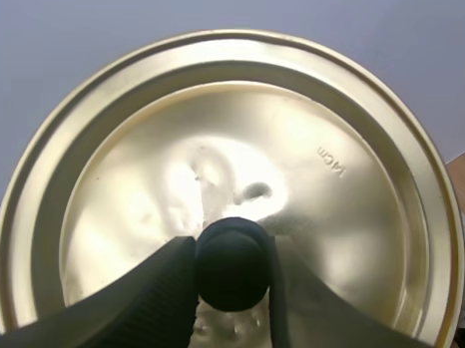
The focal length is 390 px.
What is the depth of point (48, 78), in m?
0.256
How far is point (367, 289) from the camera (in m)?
0.139
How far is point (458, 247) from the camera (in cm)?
13.5
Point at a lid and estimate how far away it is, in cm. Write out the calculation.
Location: (208, 127)
Opposite edges: (14, 173), (454, 198)
Apparent span = sqrt((454 - 14)^2 + (198 - 173)^2) = 441 px
Real span: about 15.5 cm
Distance from the camera = focal length * real span / apparent span = 390 * 15.5 / 441 = 13.7 cm
